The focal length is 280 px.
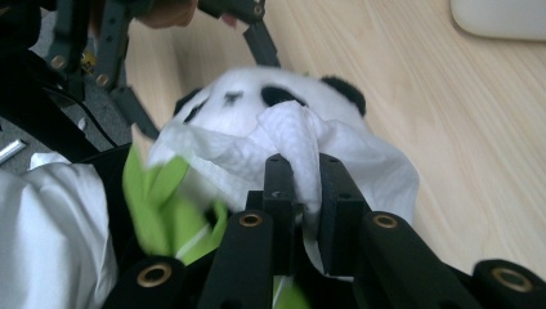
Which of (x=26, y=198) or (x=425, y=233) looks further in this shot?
(x=26, y=198)

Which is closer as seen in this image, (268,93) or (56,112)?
(268,93)

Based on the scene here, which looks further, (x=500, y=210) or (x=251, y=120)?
(x=500, y=210)

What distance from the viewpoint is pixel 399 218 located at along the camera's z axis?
7.0 centimetres

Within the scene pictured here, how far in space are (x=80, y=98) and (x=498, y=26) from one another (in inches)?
53.27

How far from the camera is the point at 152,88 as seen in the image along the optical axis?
28.4 centimetres

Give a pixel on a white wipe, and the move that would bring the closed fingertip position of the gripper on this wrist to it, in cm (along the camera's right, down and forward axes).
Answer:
[296,138], offset (0.0, -1.2, -0.9)

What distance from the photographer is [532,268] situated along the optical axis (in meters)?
0.187

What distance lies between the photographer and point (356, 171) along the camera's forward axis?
0.400ft

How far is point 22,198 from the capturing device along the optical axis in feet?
1.022

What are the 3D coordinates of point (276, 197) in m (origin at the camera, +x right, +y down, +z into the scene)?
(0.001, 0.012, 0.075)

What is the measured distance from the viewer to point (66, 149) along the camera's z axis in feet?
1.581

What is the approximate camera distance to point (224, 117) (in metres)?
0.149

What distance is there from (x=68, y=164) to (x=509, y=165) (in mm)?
493

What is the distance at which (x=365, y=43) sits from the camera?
0.273 m

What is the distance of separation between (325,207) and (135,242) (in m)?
0.337

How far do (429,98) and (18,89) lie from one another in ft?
1.609

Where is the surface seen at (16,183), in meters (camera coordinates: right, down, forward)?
(-0.290, 0.033, 0.315)
